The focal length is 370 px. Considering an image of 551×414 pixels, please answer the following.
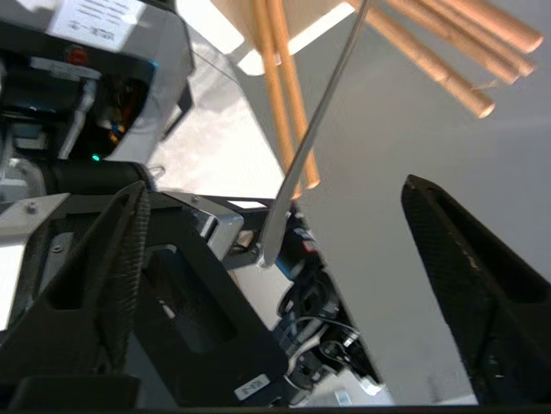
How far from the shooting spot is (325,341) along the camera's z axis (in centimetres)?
62.9

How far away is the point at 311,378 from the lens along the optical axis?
643 millimetres

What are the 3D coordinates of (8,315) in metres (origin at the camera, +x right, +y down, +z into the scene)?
(-0.281, 0.115, 0.364)

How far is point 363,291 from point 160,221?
0.305 metres

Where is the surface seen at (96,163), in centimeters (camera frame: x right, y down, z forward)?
(-24.9, -6.0, 49.6)

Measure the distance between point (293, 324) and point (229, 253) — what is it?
0.548ft

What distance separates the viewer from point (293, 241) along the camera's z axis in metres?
0.670

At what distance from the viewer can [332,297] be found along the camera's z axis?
2.068 ft

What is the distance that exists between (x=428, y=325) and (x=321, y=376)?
1.630 ft

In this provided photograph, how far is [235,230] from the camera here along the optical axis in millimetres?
569

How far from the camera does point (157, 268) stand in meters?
0.452

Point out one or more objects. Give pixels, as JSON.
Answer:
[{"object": "fork handle", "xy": [309, 132]}]

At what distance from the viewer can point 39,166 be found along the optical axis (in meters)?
0.435

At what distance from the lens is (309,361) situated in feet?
2.106
